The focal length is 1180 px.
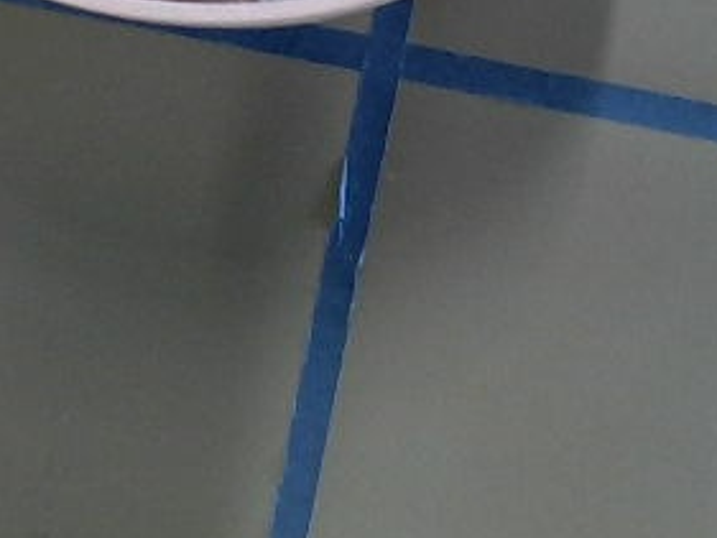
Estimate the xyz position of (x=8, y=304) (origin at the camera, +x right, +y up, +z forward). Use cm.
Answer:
(-9.0, -0.9, 31.2)

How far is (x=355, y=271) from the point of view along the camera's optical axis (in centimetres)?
31.0

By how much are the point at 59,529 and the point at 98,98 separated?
0.366 feet

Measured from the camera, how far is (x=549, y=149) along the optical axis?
0.309 metres

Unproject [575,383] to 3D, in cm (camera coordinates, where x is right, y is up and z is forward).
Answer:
(5.7, -3.0, 30.9)

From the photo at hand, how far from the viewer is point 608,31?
1.013ft

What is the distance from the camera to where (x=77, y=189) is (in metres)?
0.312

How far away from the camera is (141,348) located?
1.022 ft

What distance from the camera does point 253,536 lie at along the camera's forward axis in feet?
1.023

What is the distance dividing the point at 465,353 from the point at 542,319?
0.022m

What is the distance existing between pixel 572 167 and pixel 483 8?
4.8cm

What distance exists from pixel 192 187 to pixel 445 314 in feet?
0.242

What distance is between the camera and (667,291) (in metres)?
0.308

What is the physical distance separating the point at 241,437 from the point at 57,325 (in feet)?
0.182

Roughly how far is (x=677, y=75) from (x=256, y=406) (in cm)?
14.2

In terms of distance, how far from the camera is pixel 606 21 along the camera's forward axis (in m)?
0.309

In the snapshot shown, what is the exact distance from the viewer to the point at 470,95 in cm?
31.0

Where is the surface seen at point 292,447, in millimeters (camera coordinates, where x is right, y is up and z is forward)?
(-17, -46, 311)
